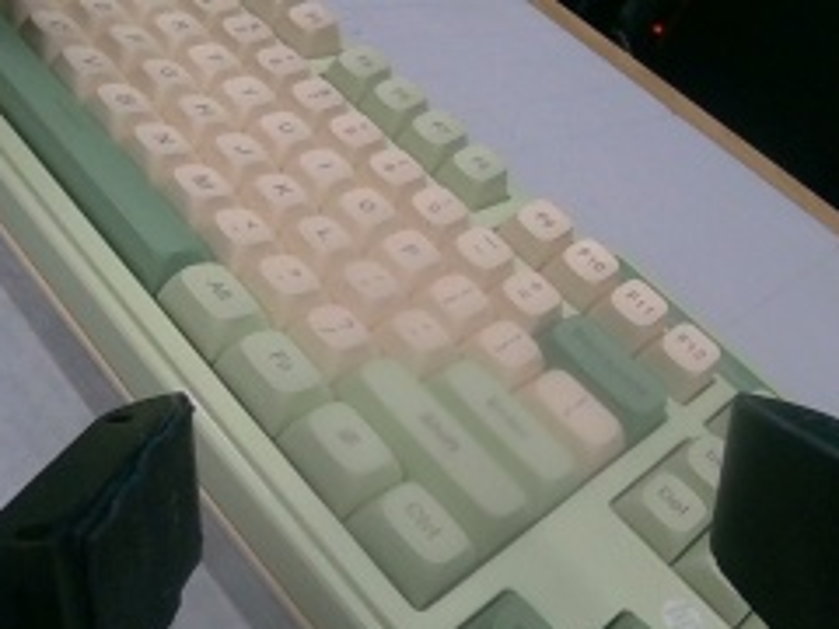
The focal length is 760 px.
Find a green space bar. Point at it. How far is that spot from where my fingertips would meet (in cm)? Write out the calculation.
Where the fingertips would meet: pixel (457, 463), depth ~ 11.2 cm
Green space bar: pixel (138, 221), depth ~ 18.0 cm
Ahead = object depth - fingertip depth = 18.0 - 11.2 = 6.8 cm
Right of the fingertips ~ -7.0 cm
Down from the fingertips ~ -5.3 cm
Total distance = sqrt(ahead**2 + right**2 + down**2) = sqrt(6.8**2 + (-7.0)**2 + (-5.3)**2) = 11.1 cm
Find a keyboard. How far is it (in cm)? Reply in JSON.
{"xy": [456, 382], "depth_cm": 17.8}
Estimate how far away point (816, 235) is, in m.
0.39
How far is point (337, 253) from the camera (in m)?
0.19
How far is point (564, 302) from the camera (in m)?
0.22
